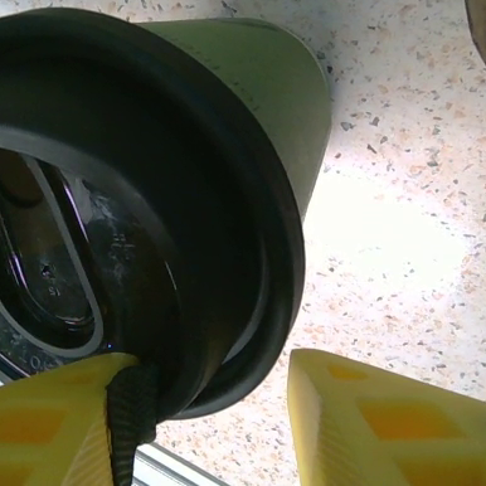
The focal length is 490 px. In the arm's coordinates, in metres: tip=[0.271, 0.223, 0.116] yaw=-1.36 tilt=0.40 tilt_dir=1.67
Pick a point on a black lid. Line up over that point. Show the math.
Black lid: at (115, 198)
Going straight down, the gripper lands at: (210, 371)
Gap right in the picture ≈ -0.007 m
Gap up in the picture ≈ 0.041 m
Picture right, in the arm's axes = (cos(yaw), sin(yaw)) = (cos(-1.36), sin(-1.36)) = (0.209, -0.978)
Picture up, in the arm's axes = (-sin(yaw), cos(yaw)) = (0.978, 0.209)
Move = gap right · picture right + gap up · picture up = -0.007 · (0.209, -0.978) + 0.041 · (0.978, 0.209) = (0.039, 0.015) m
New position = tip + move = (0.271, 0.223) + (0.039, 0.015) = (0.310, 0.238) m
Length of the move = √(0.039² + 0.015²) = 0.042 m
Lined up before the move (within 0.02 m)? 0.042 ≥ 0.02, so no
